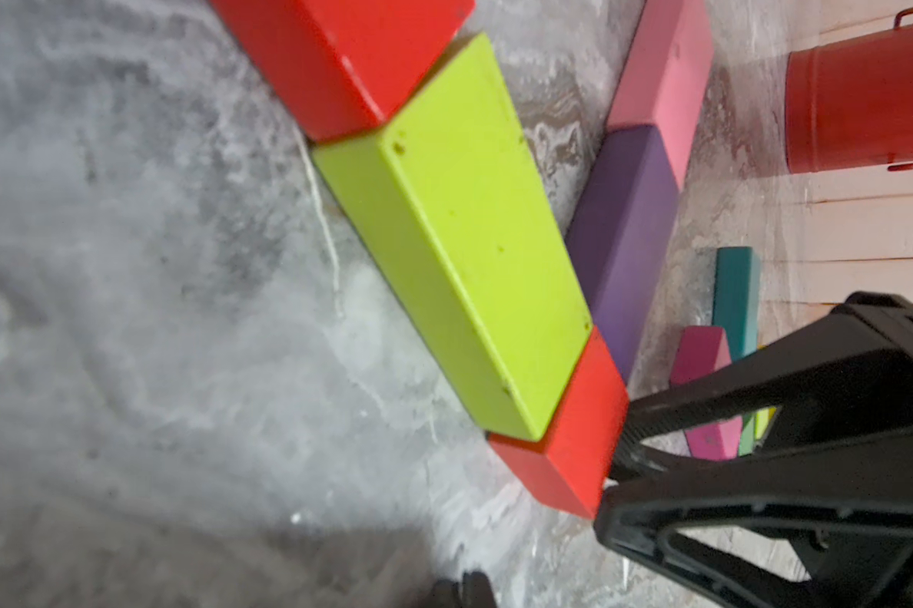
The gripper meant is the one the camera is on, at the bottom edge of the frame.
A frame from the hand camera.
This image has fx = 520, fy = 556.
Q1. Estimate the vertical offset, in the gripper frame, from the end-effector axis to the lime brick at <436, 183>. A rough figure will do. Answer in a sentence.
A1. The TCP, moving up or down in the tool frame to center on the lime brick at <436, 183>, needs to go 7 cm up.

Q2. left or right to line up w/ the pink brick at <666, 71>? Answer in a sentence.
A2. The pink brick at <666, 71> lies to the gripper's right.

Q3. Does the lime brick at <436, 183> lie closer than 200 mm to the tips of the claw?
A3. Yes

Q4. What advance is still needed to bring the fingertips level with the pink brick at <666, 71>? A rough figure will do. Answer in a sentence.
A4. In the pointing direction, the distance still to close between the jaws and the pink brick at <666, 71> is 9 cm.

